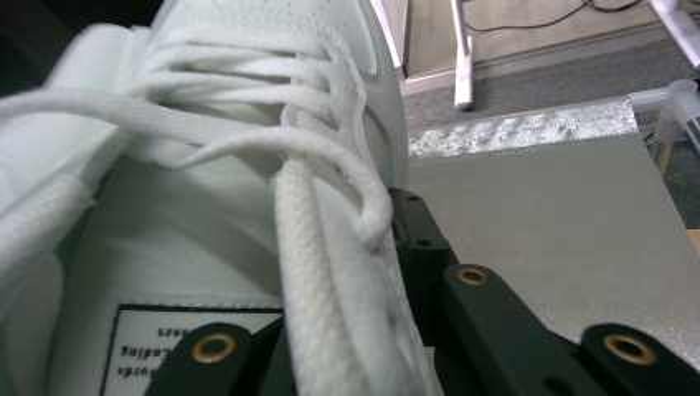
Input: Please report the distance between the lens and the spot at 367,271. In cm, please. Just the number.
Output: 6.2
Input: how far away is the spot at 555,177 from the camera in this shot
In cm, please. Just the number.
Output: 18.9
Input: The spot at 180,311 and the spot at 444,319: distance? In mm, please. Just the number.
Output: 64
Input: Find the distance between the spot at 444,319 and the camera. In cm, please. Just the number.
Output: 7.3
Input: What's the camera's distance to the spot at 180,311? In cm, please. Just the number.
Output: 9.0
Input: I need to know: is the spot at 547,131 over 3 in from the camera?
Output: yes
